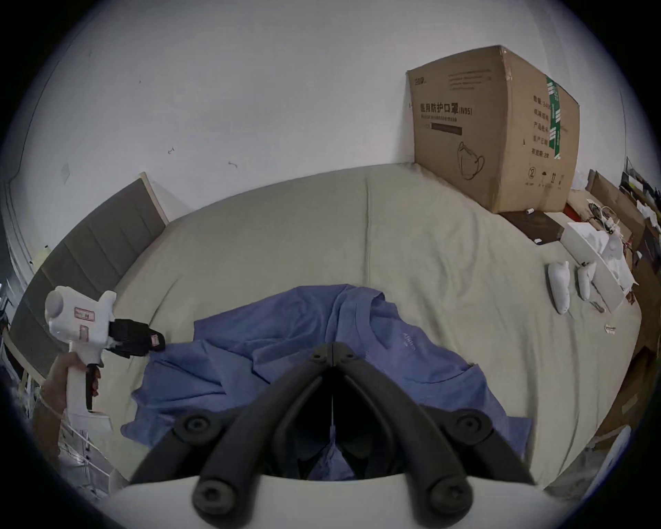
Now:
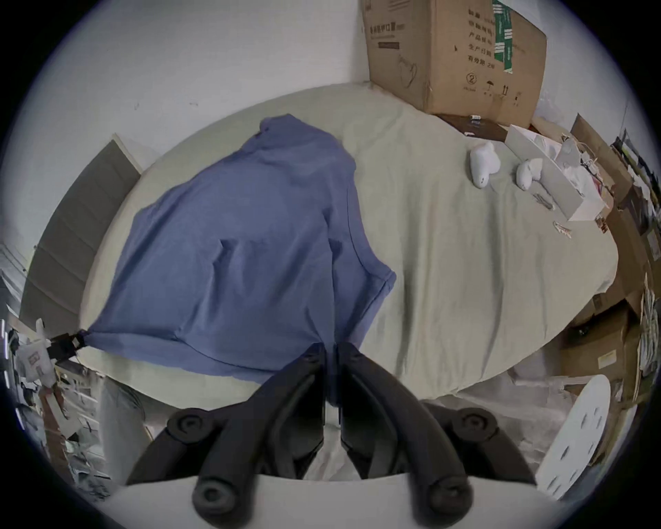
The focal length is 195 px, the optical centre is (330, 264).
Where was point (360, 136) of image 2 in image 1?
[457, 258]
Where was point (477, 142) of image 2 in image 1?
[546, 251]
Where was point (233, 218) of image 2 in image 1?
hidden
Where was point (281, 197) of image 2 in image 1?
[417, 368]
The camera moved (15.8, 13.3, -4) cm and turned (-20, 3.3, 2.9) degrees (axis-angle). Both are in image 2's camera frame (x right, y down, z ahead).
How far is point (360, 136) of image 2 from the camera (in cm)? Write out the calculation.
In image 1: (457, 258)
Lens distortion: too large to triangulate
Depth: about 35.3 cm
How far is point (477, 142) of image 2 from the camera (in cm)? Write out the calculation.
In image 1: (546, 251)
Lens distortion: too large to triangulate
Depth: about 31.3 cm
